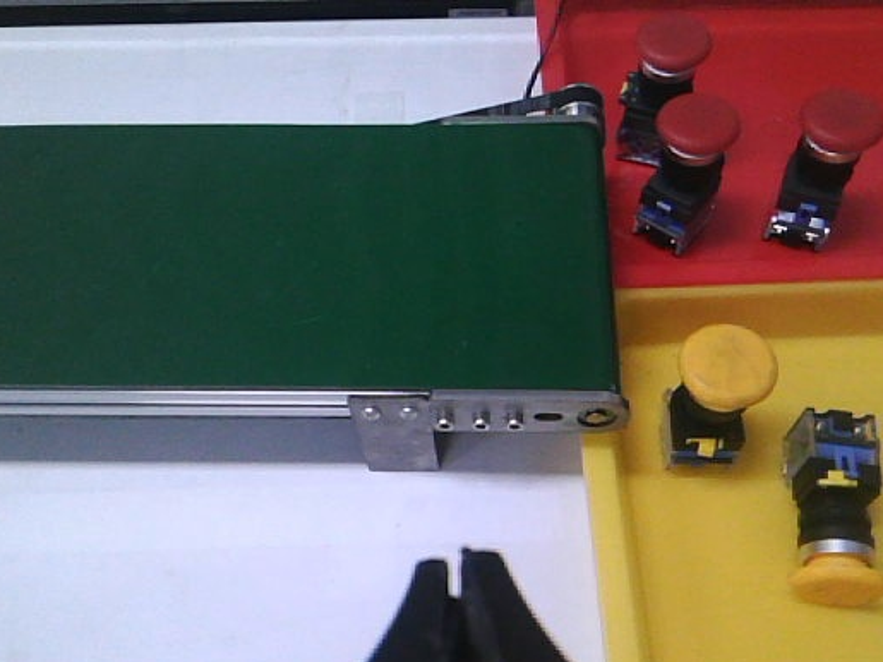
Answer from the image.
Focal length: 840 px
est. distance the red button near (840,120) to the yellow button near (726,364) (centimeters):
15
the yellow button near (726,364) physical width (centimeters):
4
